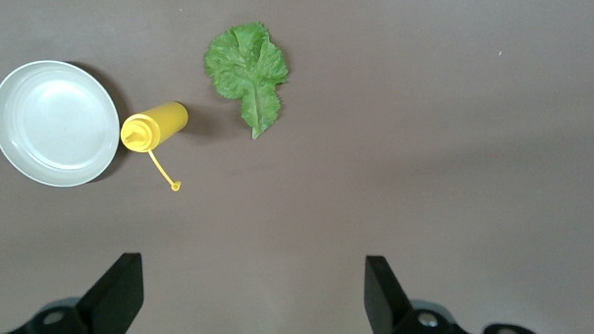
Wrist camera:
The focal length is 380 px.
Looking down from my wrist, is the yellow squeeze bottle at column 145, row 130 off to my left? Yes
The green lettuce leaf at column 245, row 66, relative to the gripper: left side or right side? Left
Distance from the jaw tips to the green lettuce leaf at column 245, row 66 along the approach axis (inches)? ~16.6in
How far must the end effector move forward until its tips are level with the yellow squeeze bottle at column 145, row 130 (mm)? ~303mm
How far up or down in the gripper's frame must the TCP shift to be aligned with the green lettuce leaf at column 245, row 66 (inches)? Up 4.0in
